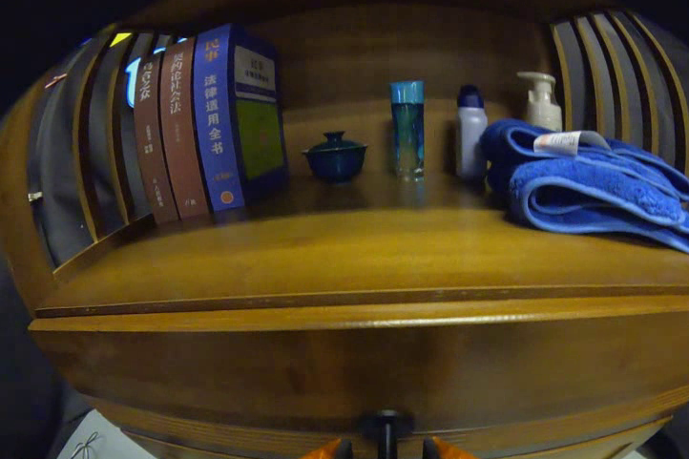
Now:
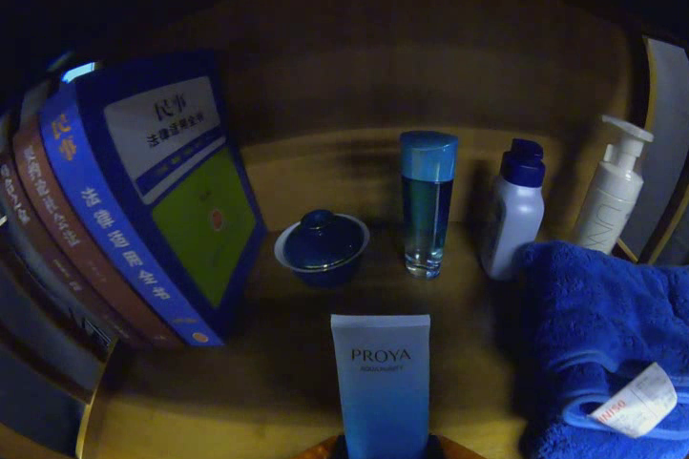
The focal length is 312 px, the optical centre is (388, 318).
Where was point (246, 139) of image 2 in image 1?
[288, 106]
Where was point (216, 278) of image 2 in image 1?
[252, 166]
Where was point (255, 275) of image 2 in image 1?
[276, 192]
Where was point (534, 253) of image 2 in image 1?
[487, 136]
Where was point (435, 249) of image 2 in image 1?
[419, 157]
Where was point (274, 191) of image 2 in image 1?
[300, 146]
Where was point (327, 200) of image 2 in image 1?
hidden
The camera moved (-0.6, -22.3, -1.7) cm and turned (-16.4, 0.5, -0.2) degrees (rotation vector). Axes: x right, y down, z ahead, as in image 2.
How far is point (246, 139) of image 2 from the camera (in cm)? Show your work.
Same point in image 1: (288, 106)
Lens distortion: too large to triangulate
Depth ~ 23.5 cm
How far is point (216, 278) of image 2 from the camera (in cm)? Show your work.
Same point in image 1: (252, 166)
Lens distortion: too large to triangulate
Depth ~ 23.0 cm
